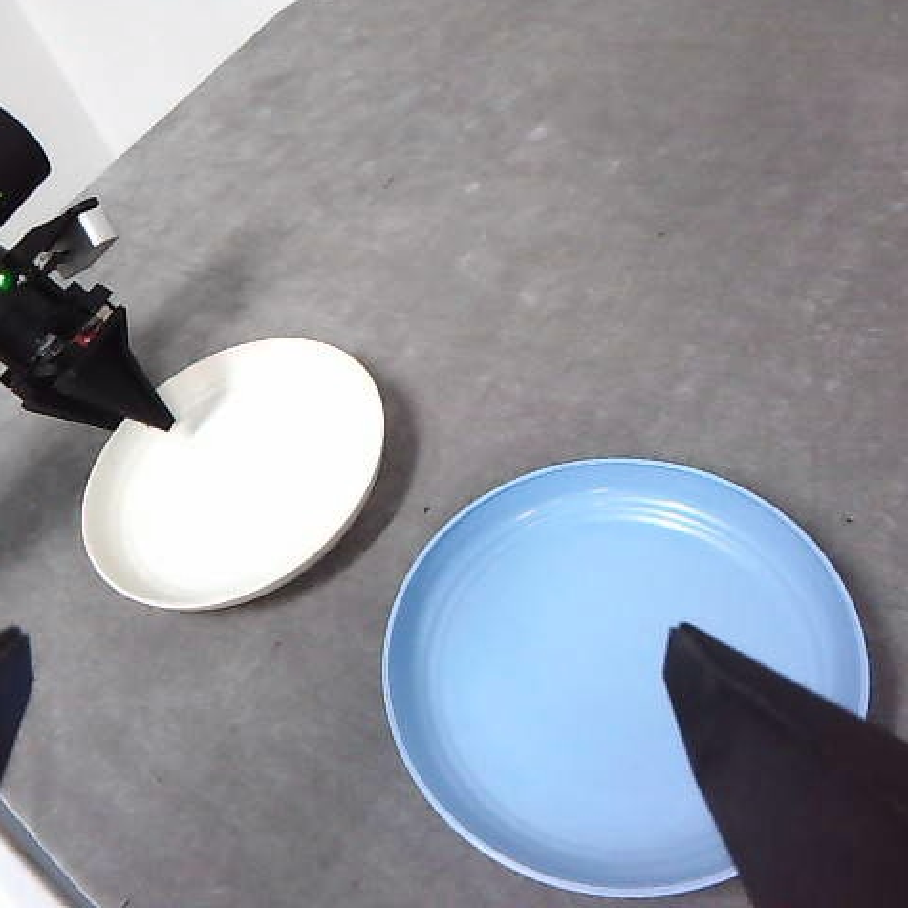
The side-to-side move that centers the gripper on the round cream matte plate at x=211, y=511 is 8.4 cm left.
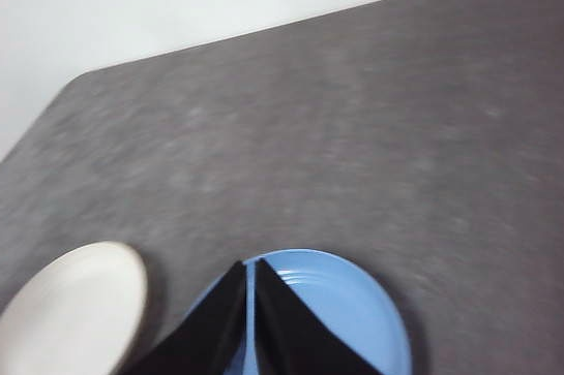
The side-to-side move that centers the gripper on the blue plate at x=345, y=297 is 8.0 cm right.
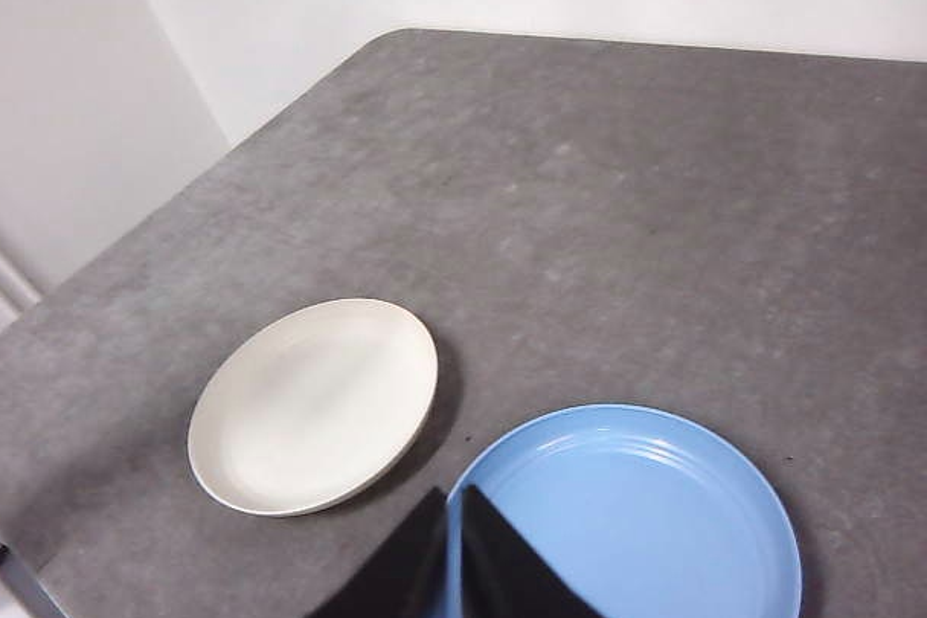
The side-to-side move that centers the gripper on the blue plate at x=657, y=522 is 12.1 cm right.
